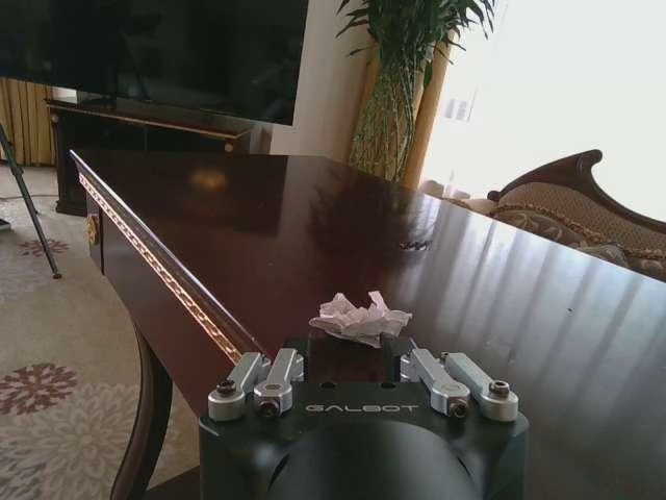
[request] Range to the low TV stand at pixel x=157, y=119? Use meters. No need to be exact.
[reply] About 2.24 meters from the camera.
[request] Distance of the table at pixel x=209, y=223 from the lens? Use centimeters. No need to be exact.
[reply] It's roughly 39 centimeters from the lens.
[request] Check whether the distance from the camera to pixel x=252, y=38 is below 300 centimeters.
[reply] yes
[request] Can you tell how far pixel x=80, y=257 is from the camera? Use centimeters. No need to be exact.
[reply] About 192 centimeters from the camera.
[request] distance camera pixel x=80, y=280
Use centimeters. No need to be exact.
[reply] Around 173 centimeters.
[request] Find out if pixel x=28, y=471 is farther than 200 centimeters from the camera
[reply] no
